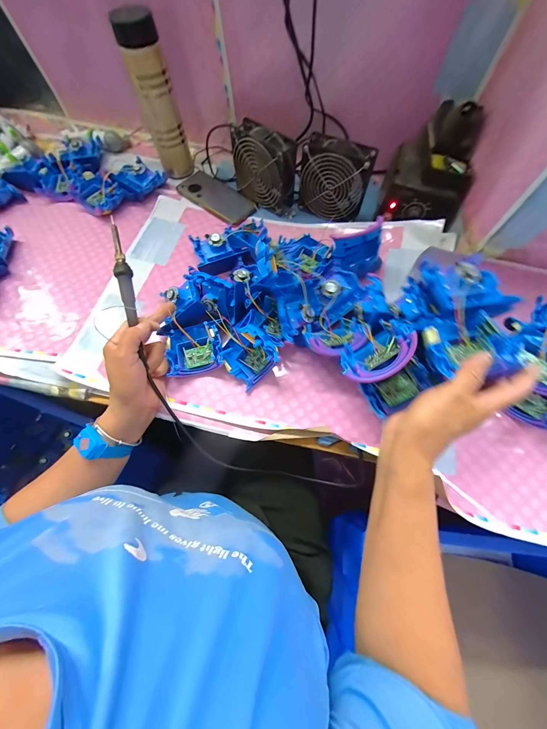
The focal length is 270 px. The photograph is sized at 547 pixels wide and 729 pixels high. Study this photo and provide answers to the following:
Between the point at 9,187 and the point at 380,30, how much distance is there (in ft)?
2.34

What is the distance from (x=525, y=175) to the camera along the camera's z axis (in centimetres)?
31.7

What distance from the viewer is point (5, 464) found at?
74.1 centimetres

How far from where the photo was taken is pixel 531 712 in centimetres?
47.3

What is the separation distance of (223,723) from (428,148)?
0.69m

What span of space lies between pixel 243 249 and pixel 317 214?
7.26 inches

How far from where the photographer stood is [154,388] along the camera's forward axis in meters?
0.37

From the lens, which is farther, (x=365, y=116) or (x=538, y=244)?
(x=365, y=116)

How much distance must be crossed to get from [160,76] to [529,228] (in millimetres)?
603

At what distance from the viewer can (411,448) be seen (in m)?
0.26

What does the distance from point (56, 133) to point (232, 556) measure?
0.90 meters

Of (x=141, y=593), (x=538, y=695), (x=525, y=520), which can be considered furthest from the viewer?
(x=538, y=695)

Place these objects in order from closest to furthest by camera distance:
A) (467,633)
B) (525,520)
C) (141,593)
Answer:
(141,593) < (525,520) < (467,633)

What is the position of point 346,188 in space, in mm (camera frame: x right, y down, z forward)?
(128, -309, 468)

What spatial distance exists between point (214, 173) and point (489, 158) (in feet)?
1.64

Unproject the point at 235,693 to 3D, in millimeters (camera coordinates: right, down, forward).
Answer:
(-20, 178, 144)

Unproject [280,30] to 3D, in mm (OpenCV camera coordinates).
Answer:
(12, -547, 435)

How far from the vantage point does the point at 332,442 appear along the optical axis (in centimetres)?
37.3

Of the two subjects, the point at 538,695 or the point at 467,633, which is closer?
the point at 538,695

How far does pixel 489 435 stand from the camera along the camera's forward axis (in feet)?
1.15

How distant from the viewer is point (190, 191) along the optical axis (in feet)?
1.81

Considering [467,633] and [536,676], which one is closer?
[536,676]

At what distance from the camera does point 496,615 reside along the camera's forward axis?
1.846 ft
